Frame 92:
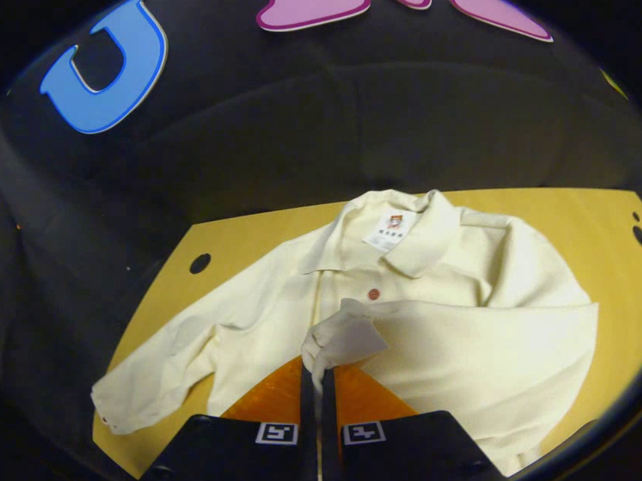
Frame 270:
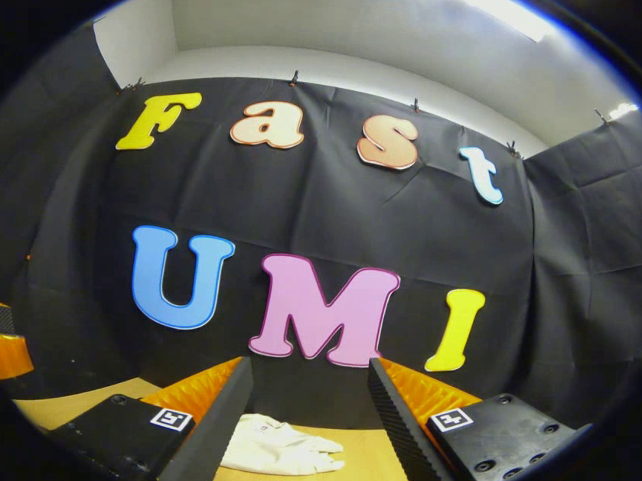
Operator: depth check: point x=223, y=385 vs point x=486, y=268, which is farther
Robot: point x=486, y=268
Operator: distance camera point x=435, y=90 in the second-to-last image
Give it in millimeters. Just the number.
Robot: 213
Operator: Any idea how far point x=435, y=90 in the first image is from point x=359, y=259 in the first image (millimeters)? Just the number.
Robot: 263
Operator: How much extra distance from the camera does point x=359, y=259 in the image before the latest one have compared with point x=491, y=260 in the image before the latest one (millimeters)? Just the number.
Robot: 86
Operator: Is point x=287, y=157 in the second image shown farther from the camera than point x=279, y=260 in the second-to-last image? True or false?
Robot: True
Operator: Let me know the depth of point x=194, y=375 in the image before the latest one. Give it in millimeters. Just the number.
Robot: 242
